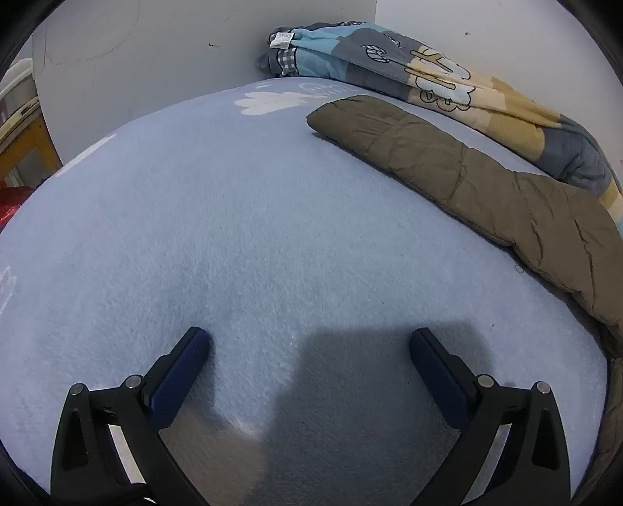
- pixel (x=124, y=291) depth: 90 mm.
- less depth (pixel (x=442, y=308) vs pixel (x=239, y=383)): Pixel (x=239, y=383).
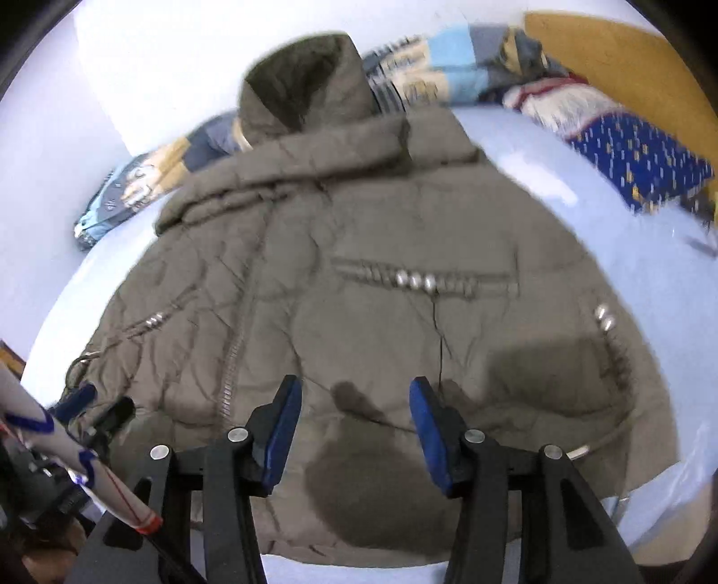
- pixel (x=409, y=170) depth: 275 mm.
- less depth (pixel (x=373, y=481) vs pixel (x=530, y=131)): Pixel (x=373, y=481).
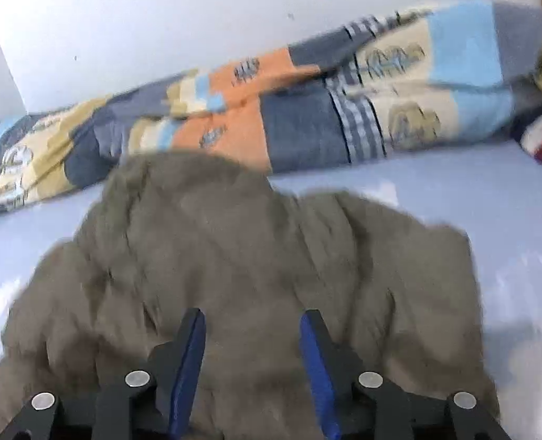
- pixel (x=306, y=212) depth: 273 mm.
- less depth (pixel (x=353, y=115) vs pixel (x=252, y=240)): Pixel (x=252, y=240).
